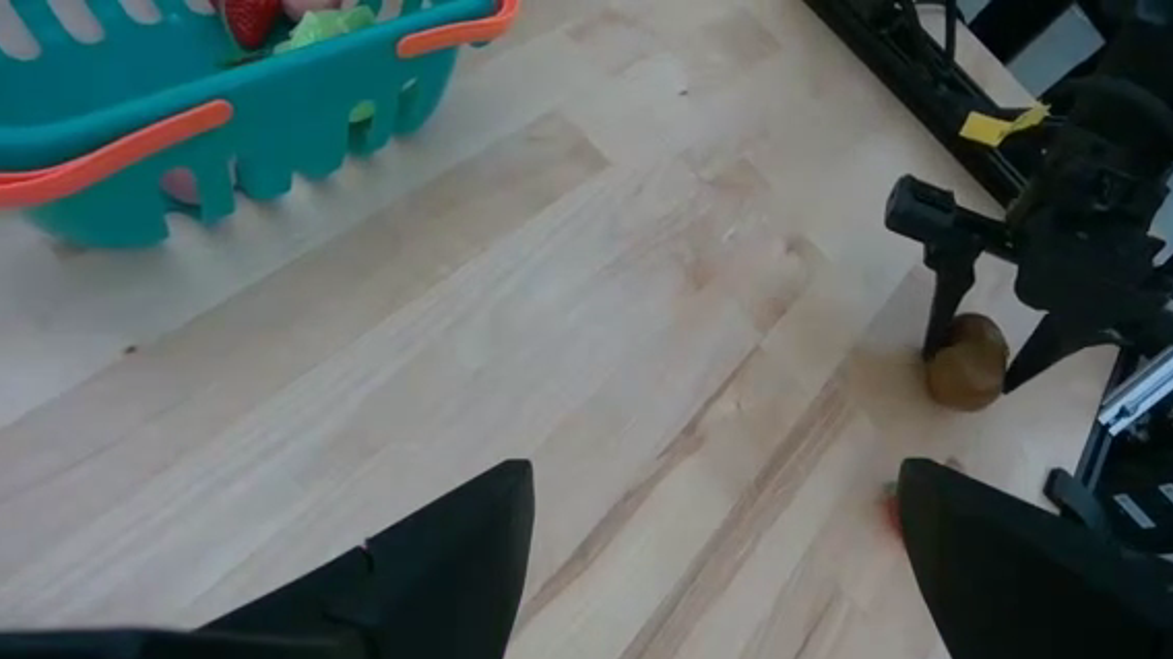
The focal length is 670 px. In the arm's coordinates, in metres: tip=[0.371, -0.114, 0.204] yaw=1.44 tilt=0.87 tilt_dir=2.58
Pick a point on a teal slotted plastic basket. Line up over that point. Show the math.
Teal slotted plastic basket: pixel (124, 106)
Going straight down, the gripper lands at: (468, 605)
Gap right in the picture ≈ -0.138 m
Gap up in the picture ≈ 0.132 m
Picture right, in the arm's axes = (cos(yaw), sin(yaw)) = (cos(1.44), sin(1.44)) = (0.130, 0.991)
Picture up, in the arm's axes = (-sin(yaw), cos(yaw)) = (-0.991, 0.130)
Move = gap right × picture right + gap up × picture up = -0.138 × (0.130, 0.991) + 0.132 × (-0.991, 0.130) = (-0.149, -0.120) m
Target = tip + move = (0.371, -0.114) + (-0.149, -0.120) = (0.222, -0.234) m
Distance to move = √((-0.149)² + (-0.120)²) = 0.191 m
Already lined up (within 0.02 m)? 0.191 ≥ 0.02, so no
